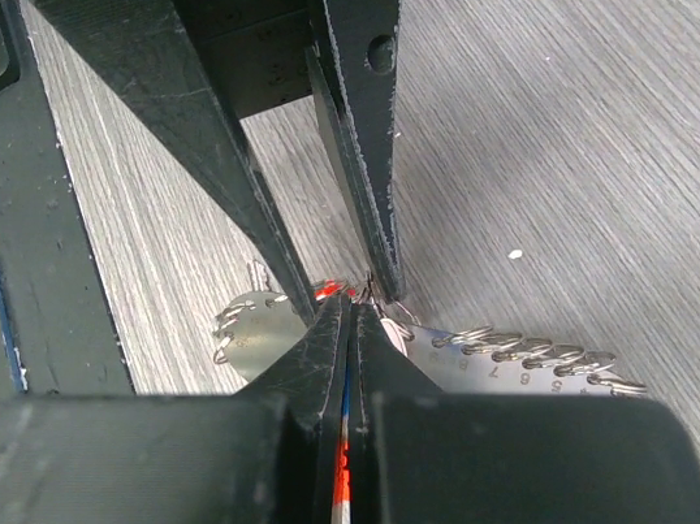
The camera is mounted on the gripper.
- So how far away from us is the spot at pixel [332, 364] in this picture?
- roughly 9.5 centimeters
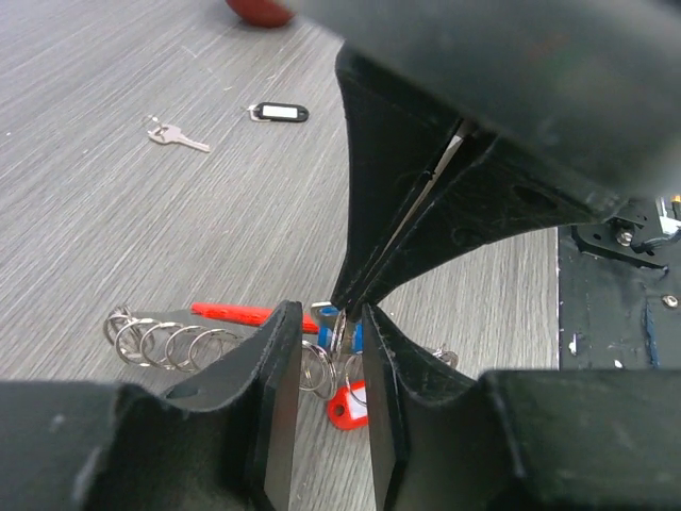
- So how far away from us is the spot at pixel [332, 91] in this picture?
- roughly 41.5 centimeters
